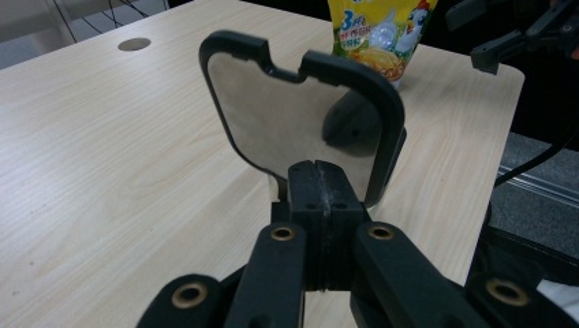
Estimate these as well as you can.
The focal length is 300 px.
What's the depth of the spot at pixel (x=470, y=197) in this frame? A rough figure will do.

~250mm.

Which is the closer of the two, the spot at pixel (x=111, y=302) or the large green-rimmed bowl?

I don't see the large green-rimmed bowl anywhere in the frame.

